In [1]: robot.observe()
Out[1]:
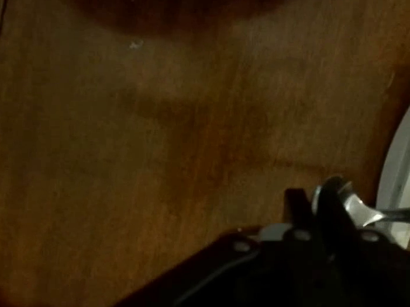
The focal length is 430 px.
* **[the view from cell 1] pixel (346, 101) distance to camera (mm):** 322
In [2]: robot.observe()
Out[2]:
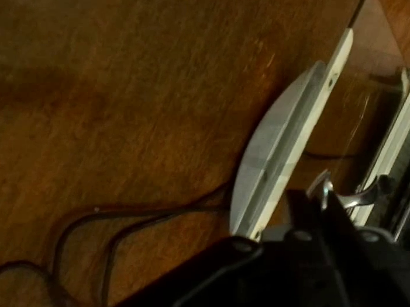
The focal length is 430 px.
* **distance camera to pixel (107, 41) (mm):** 225
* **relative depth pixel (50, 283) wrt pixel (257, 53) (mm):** -60
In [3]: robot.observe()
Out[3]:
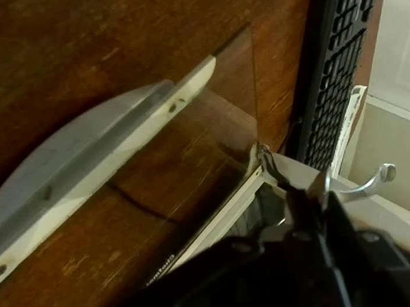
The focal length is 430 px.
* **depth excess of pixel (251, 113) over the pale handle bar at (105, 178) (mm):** 169
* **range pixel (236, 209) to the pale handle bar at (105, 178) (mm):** 182
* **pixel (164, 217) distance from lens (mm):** 368
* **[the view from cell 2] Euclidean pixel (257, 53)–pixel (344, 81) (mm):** 126
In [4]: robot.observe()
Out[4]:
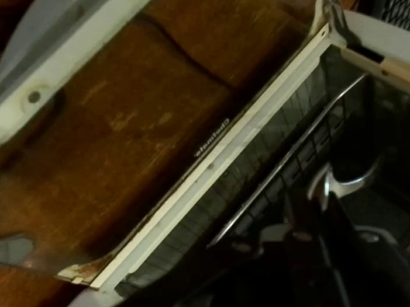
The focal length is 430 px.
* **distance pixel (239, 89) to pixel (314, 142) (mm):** 99
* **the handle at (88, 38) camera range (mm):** 191
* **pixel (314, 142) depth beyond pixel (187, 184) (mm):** 77
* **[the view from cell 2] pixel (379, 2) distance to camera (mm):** 390
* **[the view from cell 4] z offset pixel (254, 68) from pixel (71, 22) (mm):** 177
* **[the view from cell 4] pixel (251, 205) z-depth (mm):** 411
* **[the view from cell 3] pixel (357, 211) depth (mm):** 359
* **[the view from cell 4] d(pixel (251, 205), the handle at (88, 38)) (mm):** 259
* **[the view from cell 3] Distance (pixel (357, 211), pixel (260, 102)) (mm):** 138
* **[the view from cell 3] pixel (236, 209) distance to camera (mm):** 392
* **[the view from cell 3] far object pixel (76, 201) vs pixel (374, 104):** pixel (374, 104)
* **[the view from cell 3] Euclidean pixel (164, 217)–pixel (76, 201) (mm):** 152
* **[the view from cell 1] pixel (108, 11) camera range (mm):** 309
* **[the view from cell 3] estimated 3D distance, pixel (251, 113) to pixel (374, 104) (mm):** 2803
